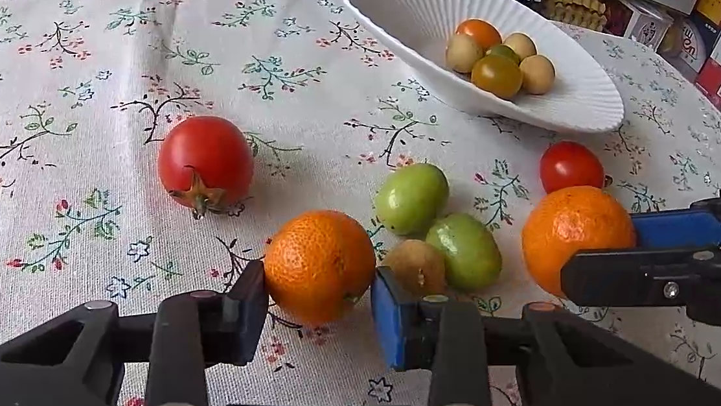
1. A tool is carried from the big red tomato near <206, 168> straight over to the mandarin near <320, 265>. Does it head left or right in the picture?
Right
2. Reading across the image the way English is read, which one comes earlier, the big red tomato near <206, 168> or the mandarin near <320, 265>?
The big red tomato
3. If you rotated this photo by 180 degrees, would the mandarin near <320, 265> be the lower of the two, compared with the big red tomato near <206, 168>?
No
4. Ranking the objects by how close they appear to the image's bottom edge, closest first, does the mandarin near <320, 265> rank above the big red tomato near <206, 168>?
Yes
